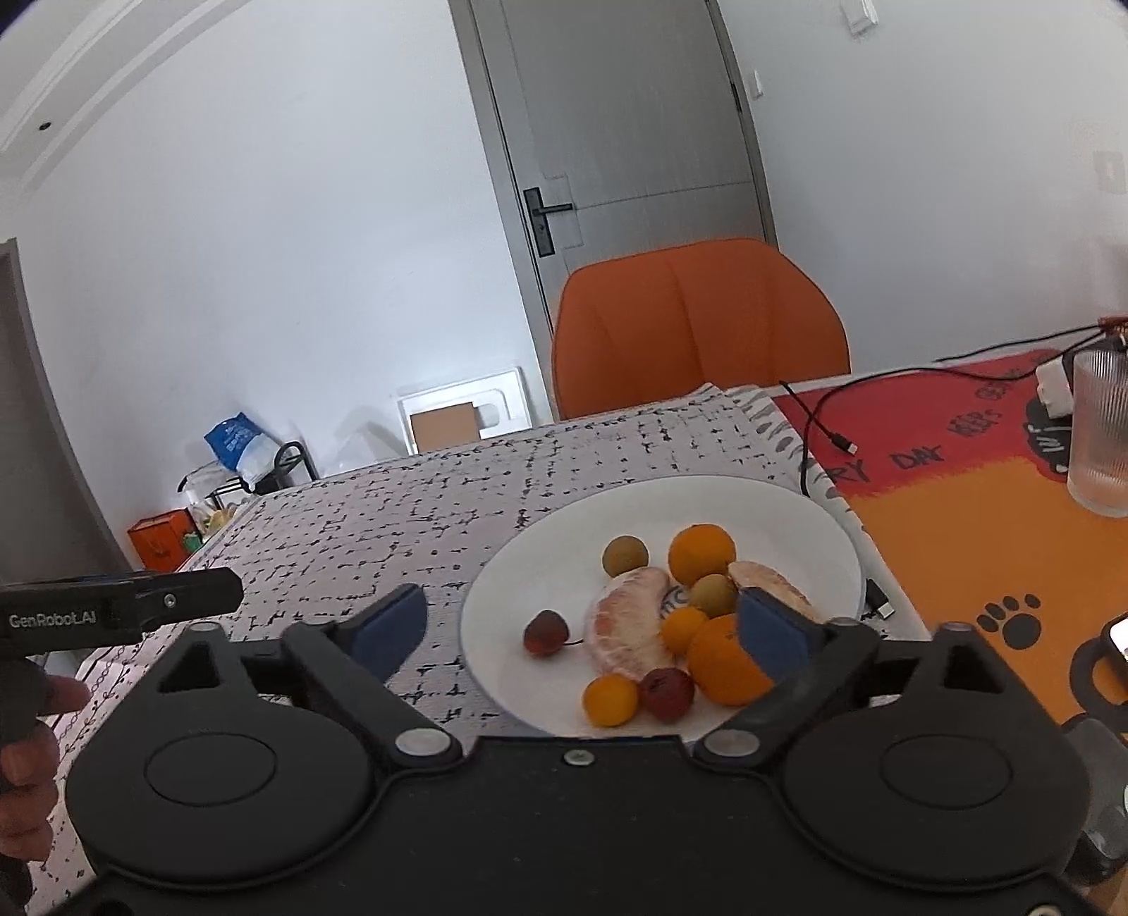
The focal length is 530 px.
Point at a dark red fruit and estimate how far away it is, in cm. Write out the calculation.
Pixel: (546, 634)
Opposite edges: (529, 652), (562, 618)
Span in pixels = sqrt((562 - 529)^2 + (652 - 618)^2) = 47 px
Physical span ≈ 2.5 cm
Depth = focal length * physical span / span in pixels = 530 * 2.5 / 47 = 28.2 cm
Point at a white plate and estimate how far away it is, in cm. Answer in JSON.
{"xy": [550, 567], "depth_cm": 31.6}
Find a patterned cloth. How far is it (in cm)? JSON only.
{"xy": [315, 552], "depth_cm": 44.6}
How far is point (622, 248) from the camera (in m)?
1.623
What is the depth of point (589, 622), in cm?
25.9
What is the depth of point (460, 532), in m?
0.413
